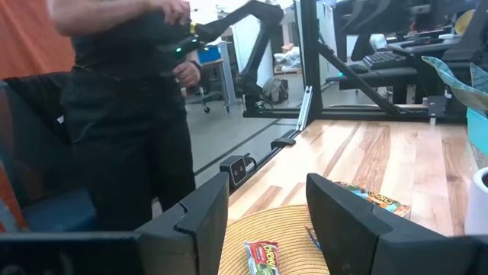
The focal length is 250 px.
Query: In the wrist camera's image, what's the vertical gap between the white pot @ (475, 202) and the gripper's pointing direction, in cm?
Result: The up/down move of the end effector in its own frame that lines it up with the white pot is 10.3 cm down.
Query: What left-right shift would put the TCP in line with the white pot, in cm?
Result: Measured sideways from the fingers, the position of the white pot is 24.3 cm to the right.
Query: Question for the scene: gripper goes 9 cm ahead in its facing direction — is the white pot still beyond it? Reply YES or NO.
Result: YES.
